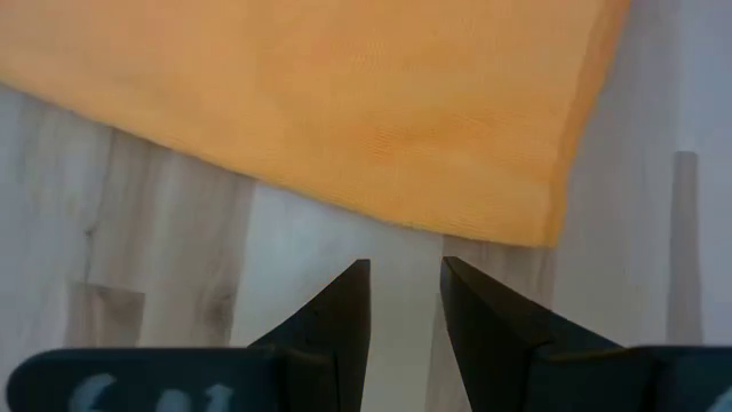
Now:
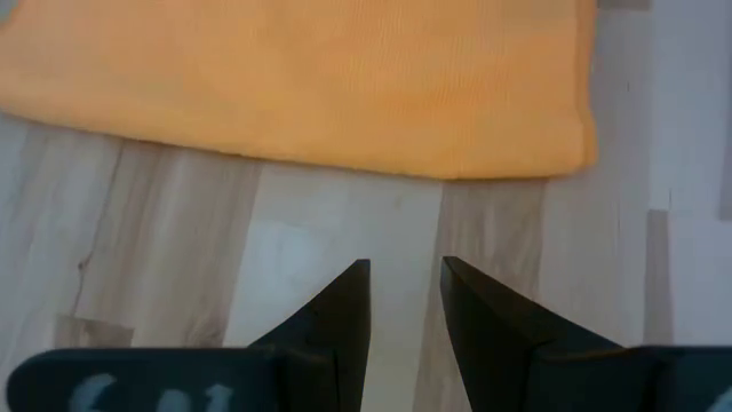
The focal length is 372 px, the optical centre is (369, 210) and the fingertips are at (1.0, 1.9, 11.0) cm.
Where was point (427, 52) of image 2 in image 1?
out of view
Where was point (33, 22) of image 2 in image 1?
out of view
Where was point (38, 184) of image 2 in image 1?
[38, 155]
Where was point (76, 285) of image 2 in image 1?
[85, 250]
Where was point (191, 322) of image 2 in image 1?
[203, 286]
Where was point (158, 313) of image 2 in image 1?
[168, 281]
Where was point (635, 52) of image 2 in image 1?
out of view
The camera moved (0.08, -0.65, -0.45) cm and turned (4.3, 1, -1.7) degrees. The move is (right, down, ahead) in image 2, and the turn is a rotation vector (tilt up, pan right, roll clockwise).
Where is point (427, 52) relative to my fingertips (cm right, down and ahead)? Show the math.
Match in image 1: out of view, so can't triangulate
Depth by eye ≈ 18.6 cm
Right of the camera = (x - centre x) · depth / focal length = (427 - 369) · 18.6 / 372 = 2.9 cm
Down from the camera = (y - centre y) · depth / focal length = (52 - 210) · 18.6 / 372 = -7.9 cm
From the fingertips = (right, down, depth) - fingertips = (2.9, -7.9, 18.6) - (1.0, 1.9, 11.0) = (1.9, -9.8, 7.6) cm
Is that point where the fingertips would close? no
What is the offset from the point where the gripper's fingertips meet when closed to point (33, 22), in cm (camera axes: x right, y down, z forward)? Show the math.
Match in image 1: out of view, so can't triangulate
Depth by eye ≈ 21.0 cm
Right of the camera ≈ -19.2 cm
Down from the camera ≈ -10.8 cm
From the fingertips = (right, down, depth) - fingertips = (-19.2, -10.8, 21.0) - (1.0, 1.9, 11.0) = (-20.2, -12.7, 10.0) cm
Is that point where the fingertips would close? no
